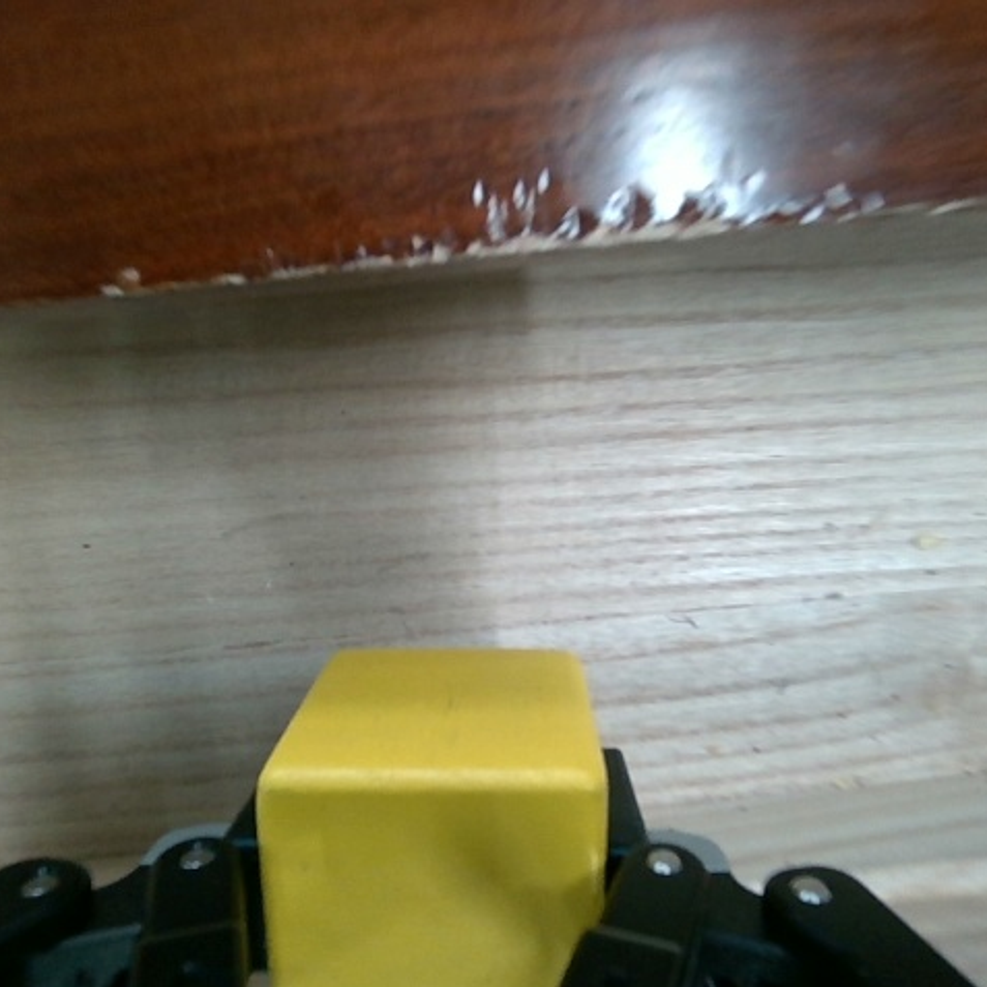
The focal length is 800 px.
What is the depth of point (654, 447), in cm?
20.9
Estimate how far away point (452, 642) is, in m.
0.21
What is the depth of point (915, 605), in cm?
21.6
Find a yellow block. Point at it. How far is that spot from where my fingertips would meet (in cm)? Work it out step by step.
Where the fingertips would meet: at (457, 791), depth ~ 16.4 cm
Yellow block: at (433, 785), depth ~ 10.9 cm
Ahead = object depth - fingertip depth = 10.9 - 16.4 = -5.5 cm
Right of the fingertips ~ 0.0 cm
Down from the fingertips ~ -2.1 cm
Total distance = sqrt(ahead**2 + right**2 + down**2) = sqrt((-5.5)**2 + 0.0**2 + (-2.1)**2) = 5.9 cm
